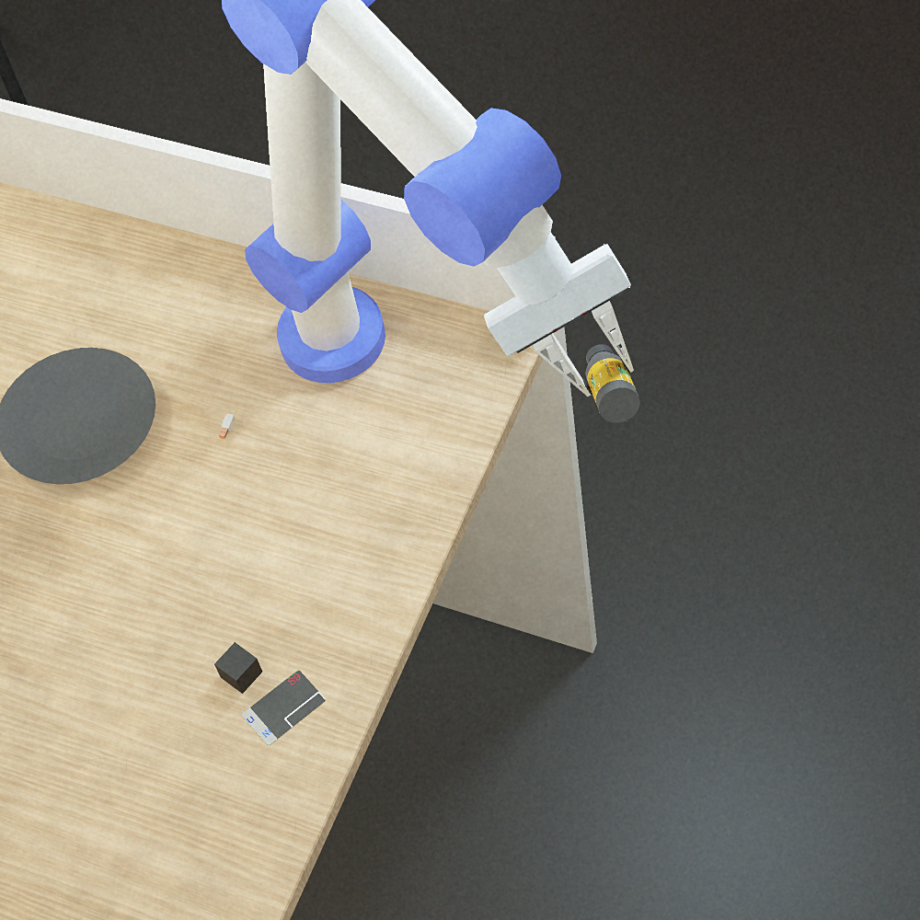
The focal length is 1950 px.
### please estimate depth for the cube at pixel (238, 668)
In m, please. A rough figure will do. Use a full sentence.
The camera is separated from the cube at pixel (238, 668) by 2.3 metres.

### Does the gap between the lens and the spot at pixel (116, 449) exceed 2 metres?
Yep

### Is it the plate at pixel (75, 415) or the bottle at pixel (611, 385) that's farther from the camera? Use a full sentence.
Between the plate at pixel (75, 415) and the bottle at pixel (611, 385), the greater distance from the camera belongs to the plate.

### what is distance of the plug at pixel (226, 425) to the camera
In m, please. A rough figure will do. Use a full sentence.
In camera coordinates, the plug at pixel (226, 425) has a depth of 2.5 metres.

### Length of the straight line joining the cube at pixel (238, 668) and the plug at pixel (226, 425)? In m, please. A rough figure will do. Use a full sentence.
Measured point to point, the cube at pixel (238, 668) and the plug at pixel (226, 425) are 0.4 metres apart.

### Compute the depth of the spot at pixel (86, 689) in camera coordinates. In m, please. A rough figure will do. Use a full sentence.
From the viewpoint of this photo, the spot at pixel (86, 689) is 2.3 metres away.

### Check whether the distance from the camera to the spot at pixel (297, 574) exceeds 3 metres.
Nope

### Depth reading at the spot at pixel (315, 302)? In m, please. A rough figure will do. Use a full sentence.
The picture puts the spot at pixel (315, 302) at a depth of 2.4 metres.

